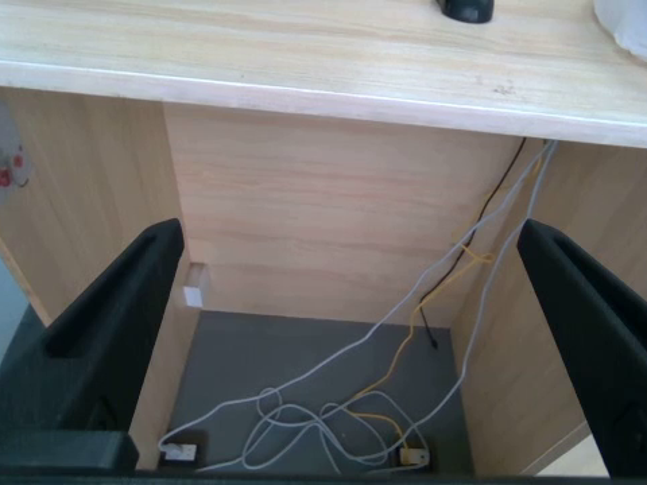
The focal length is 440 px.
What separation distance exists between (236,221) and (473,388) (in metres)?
0.719

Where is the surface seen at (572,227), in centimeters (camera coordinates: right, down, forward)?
(43.7, -2.7, 79.5)

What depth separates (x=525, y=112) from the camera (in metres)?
0.296

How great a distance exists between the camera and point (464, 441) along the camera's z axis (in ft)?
3.718

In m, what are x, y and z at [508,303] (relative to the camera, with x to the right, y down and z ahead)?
(0.408, 0.135, 0.993)

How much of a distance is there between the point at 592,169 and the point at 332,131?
0.458m

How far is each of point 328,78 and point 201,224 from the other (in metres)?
0.824

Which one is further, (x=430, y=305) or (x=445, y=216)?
(x=430, y=305)

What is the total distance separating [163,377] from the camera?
1.029 m

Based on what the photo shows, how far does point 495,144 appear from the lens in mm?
897

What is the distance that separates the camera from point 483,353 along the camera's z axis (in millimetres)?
1098

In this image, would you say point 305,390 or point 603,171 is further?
point 305,390

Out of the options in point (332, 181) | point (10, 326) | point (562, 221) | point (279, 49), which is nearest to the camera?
point (279, 49)

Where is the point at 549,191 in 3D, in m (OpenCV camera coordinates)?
(0.433, -0.096, 0.869)

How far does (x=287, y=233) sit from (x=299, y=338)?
35.7 centimetres

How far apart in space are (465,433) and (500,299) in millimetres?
374

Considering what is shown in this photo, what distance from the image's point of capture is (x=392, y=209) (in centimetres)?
102.3

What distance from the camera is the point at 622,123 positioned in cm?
30.0

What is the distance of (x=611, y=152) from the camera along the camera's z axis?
2.361ft

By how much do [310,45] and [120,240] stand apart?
49.9cm

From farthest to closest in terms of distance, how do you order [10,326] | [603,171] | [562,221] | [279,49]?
[10,326] → [562,221] → [603,171] → [279,49]

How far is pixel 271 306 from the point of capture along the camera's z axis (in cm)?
130.1

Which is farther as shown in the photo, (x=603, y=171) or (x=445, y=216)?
(x=445, y=216)
